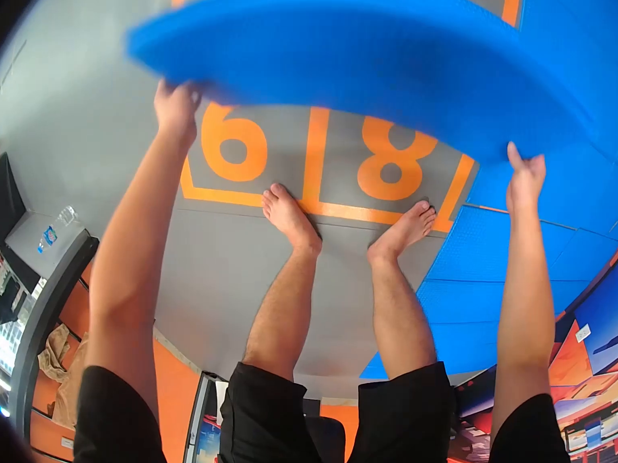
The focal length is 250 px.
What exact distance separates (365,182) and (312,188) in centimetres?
13.7

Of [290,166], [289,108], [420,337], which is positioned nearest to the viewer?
[420,337]

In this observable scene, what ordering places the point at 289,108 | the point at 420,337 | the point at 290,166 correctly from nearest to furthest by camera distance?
1. the point at 420,337
2. the point at 289,108
3. the point at 290,166

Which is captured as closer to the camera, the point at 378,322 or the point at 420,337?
the point at 420,337

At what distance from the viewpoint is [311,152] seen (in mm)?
561

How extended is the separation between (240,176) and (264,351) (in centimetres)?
43.8

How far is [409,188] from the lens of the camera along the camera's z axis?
57.8 cm

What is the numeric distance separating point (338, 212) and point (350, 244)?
82.3 centimetres

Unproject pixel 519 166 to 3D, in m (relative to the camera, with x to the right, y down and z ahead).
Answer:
(0.325, -0.104, 0.272)

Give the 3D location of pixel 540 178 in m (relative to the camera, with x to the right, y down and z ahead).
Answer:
(0.363, -0.086, 0.255)

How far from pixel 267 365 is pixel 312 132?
1.601 feet

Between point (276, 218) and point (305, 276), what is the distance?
7.24 inches

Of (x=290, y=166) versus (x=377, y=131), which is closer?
(x=377, y=131)

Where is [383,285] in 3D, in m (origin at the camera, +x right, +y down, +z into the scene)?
(0.176, 0.129, 0.563)

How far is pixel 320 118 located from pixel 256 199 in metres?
0.288

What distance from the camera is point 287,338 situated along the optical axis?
17.86 inches

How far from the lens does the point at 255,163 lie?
60.0 centimetres

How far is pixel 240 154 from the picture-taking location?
585 mm

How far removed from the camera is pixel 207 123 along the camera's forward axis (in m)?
0.532

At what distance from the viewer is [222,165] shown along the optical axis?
2.022 feet

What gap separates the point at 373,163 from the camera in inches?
21.54

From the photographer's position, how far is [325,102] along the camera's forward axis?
18.71 inches
